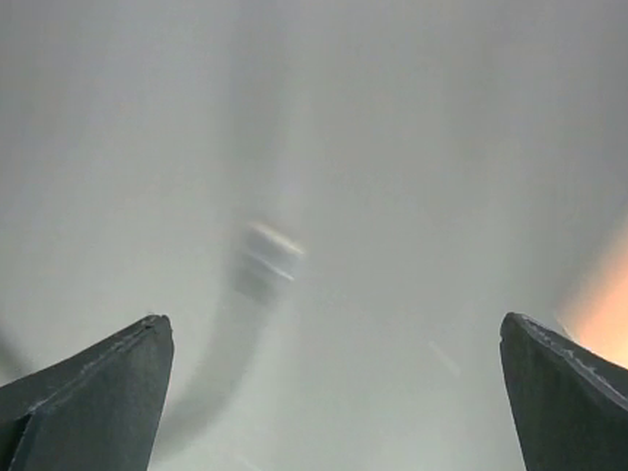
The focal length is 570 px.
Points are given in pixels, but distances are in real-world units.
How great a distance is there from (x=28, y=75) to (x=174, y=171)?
8.4cm

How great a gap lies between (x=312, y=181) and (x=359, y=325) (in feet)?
0.345

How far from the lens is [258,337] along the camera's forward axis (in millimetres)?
358

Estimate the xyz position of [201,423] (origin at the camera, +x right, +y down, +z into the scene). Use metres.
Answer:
(-0.070, 0.117, 0.353)

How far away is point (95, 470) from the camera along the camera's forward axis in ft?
0.338

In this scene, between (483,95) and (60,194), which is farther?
(483,95)

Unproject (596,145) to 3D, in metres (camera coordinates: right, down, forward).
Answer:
(0.225, -0.072, 0.446)

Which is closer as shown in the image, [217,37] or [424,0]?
[217,37]

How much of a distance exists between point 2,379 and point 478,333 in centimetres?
32.0

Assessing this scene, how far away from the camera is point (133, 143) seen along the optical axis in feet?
1.017

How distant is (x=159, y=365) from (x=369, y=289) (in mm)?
258

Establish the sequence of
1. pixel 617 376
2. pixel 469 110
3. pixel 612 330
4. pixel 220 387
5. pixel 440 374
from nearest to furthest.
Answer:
pixel 617 376
pixel 220 387
pixel 469 110
pixel 440 374
pixel 612 330

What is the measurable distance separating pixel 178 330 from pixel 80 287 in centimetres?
6.0

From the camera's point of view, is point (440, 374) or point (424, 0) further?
point (440, 374)

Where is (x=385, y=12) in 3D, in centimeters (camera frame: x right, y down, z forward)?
(4.4, -13.8, 35.5)

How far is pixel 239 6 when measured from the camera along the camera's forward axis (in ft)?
1.050

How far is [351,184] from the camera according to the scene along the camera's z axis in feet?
1.201

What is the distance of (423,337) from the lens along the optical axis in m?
0.411

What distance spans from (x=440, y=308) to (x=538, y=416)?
298 mm

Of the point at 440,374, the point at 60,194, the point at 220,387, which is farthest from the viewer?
the point at 440,374

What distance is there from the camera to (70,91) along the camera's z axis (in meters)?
0.294

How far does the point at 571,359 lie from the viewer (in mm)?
105

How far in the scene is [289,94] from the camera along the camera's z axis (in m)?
0.340
